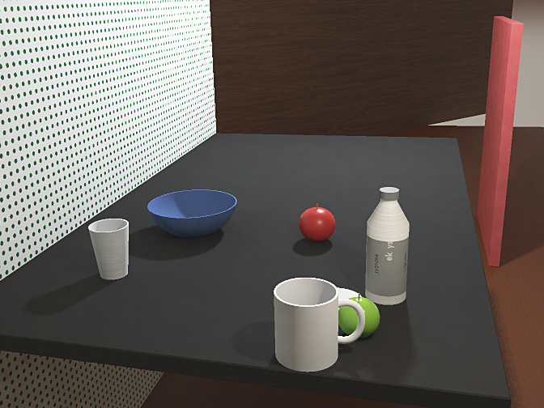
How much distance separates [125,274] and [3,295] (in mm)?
216

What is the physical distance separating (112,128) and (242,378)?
0.869m

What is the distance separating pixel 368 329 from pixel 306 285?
0.360 feet

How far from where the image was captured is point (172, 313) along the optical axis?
3.277 feet

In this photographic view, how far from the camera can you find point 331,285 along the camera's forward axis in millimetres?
868

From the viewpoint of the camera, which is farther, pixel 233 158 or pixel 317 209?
pixel 233 158

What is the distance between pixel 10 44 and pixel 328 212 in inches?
27.14

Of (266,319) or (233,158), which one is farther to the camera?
(233,158)

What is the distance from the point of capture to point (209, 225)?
126.9 centimetres

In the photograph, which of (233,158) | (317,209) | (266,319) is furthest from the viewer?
(233,158)

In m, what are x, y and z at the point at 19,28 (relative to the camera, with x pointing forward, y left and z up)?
(1.148, 0.478, 0.331)

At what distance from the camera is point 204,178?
174.6cm

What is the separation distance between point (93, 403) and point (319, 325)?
91.0 centimetres

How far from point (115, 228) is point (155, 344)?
0.316 meters

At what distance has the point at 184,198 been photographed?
142.0 centimetres

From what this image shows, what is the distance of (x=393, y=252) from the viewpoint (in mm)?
987

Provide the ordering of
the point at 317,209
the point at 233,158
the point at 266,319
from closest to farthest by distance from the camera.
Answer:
the point at 266,319, the point at 317,209, the point at 233,158

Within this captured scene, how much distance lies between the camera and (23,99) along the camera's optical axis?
1173mm

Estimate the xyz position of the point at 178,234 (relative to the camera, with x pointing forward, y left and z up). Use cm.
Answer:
(128.8, 19.5, -6.4)

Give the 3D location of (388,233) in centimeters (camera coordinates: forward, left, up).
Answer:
(97.7, -18.2, -4.6)

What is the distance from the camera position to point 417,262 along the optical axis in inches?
46.11

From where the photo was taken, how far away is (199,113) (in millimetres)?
2146
